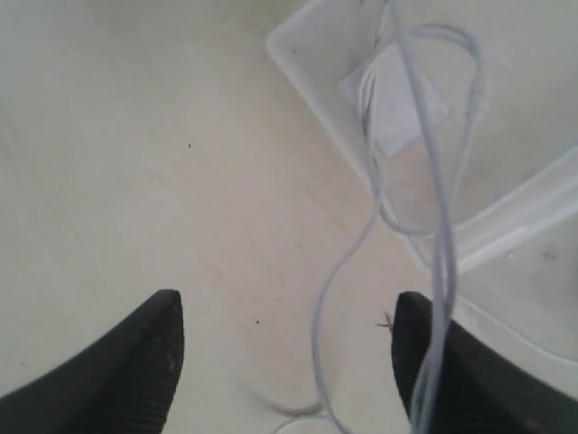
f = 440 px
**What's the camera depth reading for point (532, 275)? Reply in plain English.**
Around 5.6 inches.

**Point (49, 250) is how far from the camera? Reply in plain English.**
Somewhere near 8.5 inches.

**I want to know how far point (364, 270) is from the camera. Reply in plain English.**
Maybe 6.4 inches.

